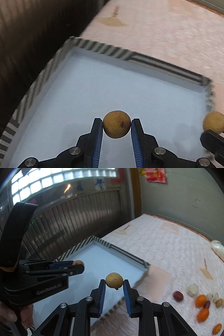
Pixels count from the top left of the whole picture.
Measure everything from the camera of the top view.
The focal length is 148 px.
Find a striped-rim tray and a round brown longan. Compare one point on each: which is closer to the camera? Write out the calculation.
Striped-rim tray: pixel (108, 50), depth ≈ 20.8 cm
Round brown longan: pixel (117, 126), depth ≈ 11.2 cm
Depths: 11.2 < 20.8
Answer: round brown longan
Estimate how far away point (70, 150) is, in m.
0.08
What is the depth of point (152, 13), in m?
0.35
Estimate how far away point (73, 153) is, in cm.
7.5
